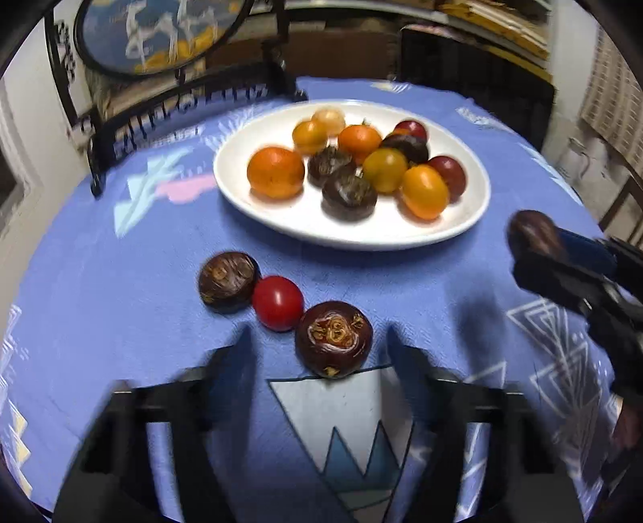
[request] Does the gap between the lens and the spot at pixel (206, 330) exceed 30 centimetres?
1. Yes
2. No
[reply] 2
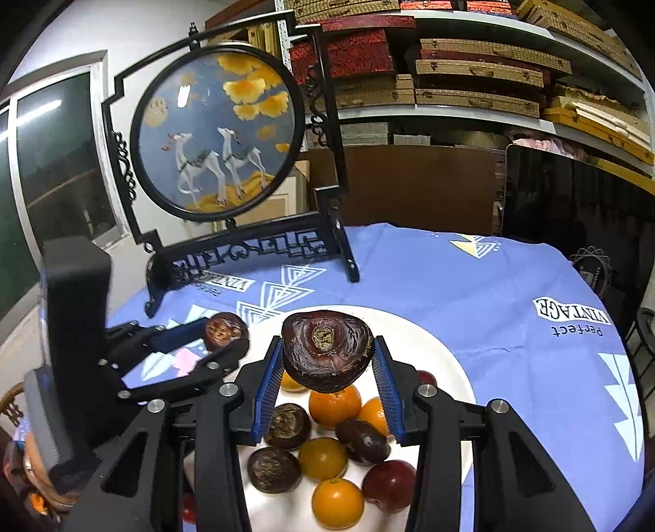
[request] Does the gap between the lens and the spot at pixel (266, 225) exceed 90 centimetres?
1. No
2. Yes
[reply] 1
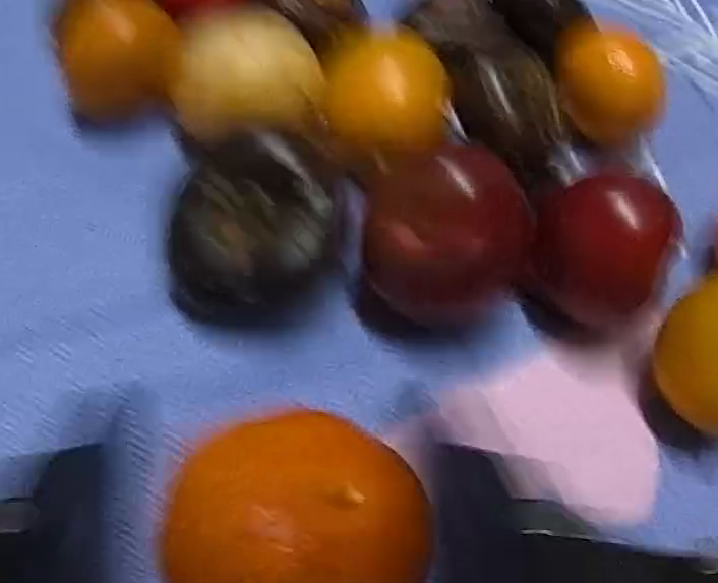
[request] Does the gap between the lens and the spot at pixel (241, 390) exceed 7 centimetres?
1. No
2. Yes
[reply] 2
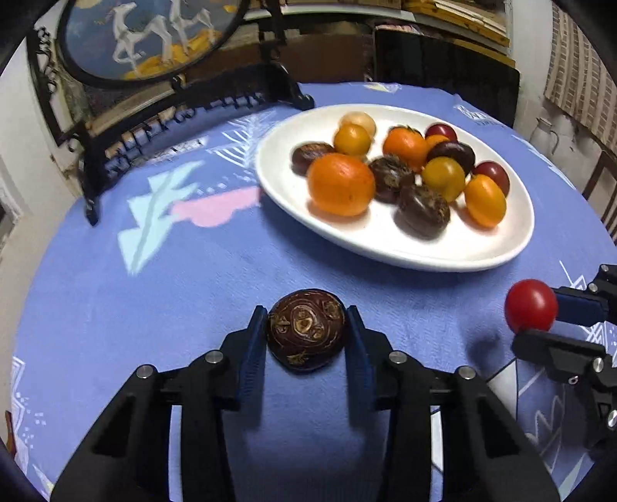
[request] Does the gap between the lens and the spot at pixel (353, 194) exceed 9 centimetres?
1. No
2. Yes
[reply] 2
